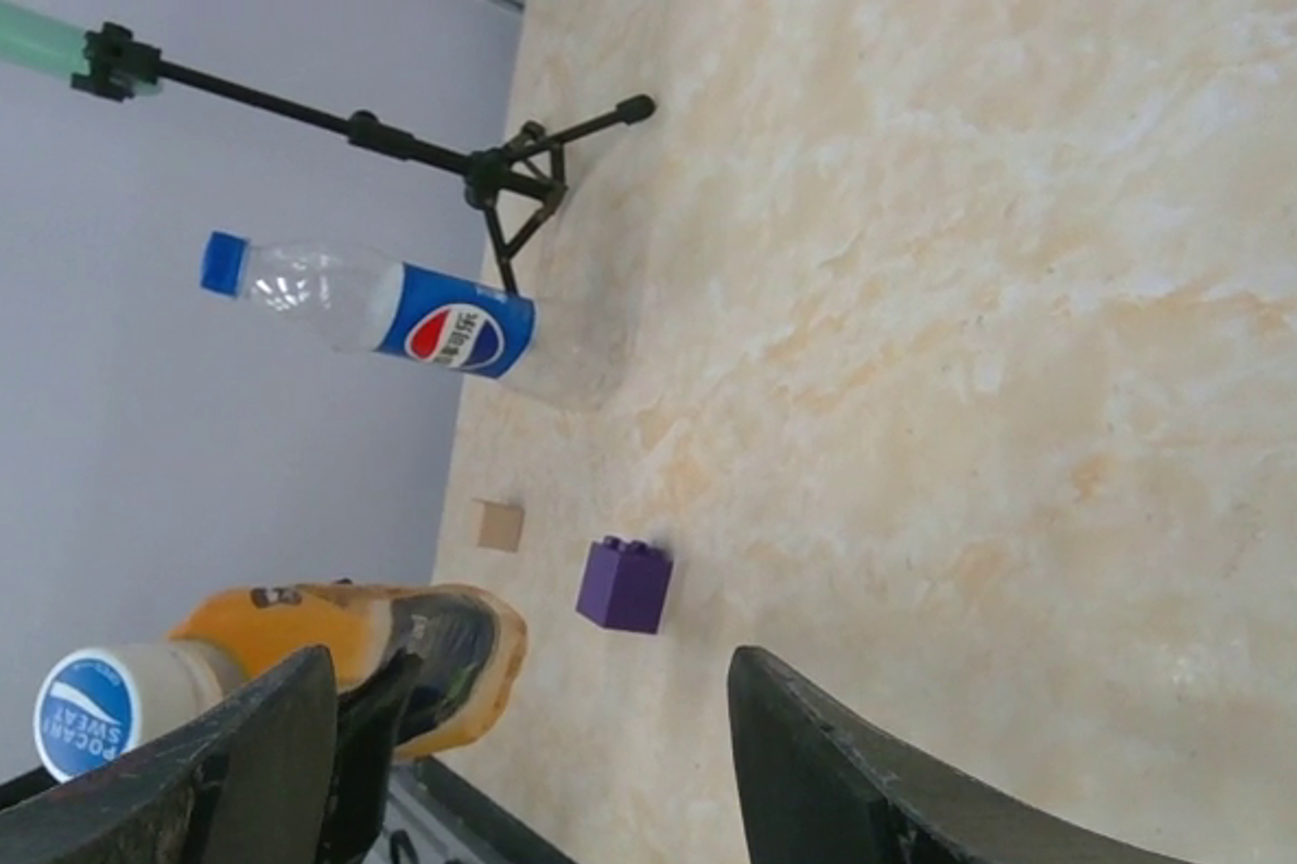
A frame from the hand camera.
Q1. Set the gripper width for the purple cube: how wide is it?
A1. 4.1 cm.

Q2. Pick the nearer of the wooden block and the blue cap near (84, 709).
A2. The blue cap.

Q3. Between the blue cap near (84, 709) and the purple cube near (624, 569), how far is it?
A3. 30.4 cm.

